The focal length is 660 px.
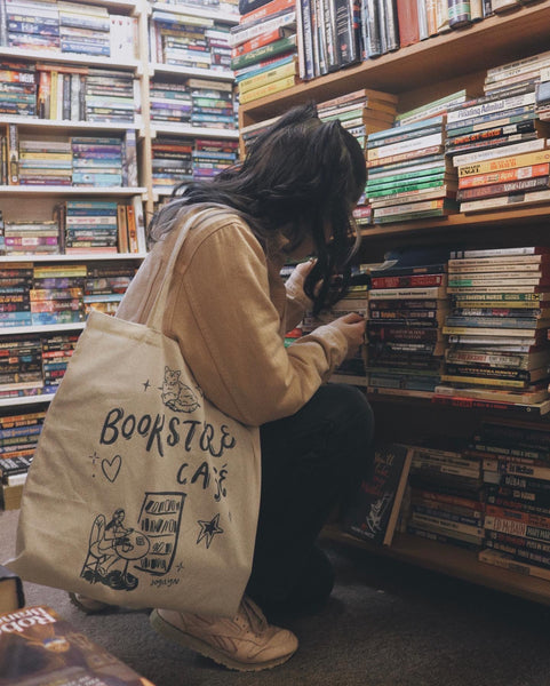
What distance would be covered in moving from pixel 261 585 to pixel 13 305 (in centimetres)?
178

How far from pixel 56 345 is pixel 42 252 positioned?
0.38 m

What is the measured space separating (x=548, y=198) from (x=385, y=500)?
702mm

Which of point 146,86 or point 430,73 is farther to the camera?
point 146,86

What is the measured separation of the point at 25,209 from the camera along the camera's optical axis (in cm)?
268

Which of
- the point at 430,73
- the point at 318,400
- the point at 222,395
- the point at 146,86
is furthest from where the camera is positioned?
the point at 146,86

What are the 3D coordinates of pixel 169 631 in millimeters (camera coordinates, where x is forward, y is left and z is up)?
(1151, 183, -501)

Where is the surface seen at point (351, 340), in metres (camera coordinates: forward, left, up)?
(1.27, -0.15, 0.01)

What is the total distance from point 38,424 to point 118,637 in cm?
156

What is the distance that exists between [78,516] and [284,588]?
488mm

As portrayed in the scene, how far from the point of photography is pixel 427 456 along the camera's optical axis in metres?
1.45

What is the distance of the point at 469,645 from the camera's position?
1168 mm

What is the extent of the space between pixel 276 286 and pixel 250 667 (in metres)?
0.64

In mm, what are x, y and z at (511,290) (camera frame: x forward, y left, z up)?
(1257, -449, 99)

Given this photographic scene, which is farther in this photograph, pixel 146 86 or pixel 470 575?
pixel 146 86

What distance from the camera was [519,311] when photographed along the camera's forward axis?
125 cm

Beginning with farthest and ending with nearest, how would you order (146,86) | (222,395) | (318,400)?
(146,86) → (318,400) → (222,395)

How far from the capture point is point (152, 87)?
2.88 metres

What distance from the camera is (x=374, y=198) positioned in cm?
142

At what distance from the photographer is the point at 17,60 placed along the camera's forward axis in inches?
101

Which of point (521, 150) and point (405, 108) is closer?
point (521, 150)

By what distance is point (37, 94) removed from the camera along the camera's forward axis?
2592mm

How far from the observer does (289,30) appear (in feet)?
5.19
